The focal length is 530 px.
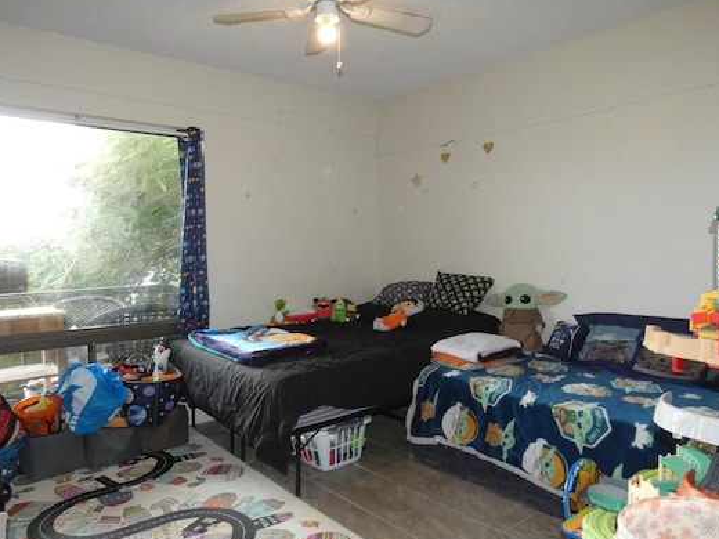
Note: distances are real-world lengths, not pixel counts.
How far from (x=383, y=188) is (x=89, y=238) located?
2.49m

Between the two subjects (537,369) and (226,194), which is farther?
(226,194)

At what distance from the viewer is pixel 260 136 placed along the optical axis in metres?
4.12

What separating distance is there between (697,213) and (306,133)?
282cm

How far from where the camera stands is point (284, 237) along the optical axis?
428 centimetres

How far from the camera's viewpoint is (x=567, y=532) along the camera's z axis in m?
1.56

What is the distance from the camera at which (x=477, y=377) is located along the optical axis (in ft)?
9.40

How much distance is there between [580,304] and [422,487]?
1.61 metres

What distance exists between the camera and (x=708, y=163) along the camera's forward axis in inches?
116

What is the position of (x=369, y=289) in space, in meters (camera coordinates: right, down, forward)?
(0.09, 0.19, 4.93)

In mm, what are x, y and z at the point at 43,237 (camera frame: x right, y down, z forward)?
(-1956, -201, 3279)

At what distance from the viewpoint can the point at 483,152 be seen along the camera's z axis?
4043 mm

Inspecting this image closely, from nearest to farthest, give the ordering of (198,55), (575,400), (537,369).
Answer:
(575,400) → (537,369) → (198,55)

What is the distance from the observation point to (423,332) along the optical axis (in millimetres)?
3585

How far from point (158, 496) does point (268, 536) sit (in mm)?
704

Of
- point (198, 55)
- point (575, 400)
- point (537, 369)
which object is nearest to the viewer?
point (575, 400)

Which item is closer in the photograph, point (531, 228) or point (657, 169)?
point (657, 169)

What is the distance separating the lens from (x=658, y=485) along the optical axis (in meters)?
1.34

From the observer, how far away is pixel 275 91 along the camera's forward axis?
165 inches

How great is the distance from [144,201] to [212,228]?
0.49 metres

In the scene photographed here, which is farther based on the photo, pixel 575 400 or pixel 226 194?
pixel 226 194

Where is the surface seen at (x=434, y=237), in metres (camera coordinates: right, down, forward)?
(0.62, -0.27, 4.43)

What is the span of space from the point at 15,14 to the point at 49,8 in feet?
0.77
